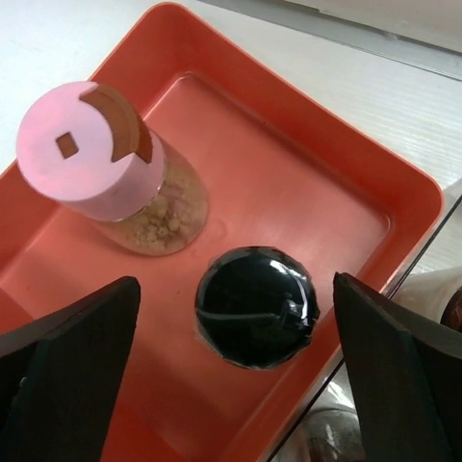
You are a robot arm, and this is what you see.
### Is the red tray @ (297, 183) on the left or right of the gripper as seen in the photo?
right

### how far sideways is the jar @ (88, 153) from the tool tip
left 5 centimeters

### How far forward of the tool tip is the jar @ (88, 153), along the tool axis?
3 centimeters

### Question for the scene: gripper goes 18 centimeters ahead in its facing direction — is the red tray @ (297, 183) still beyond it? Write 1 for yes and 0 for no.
0

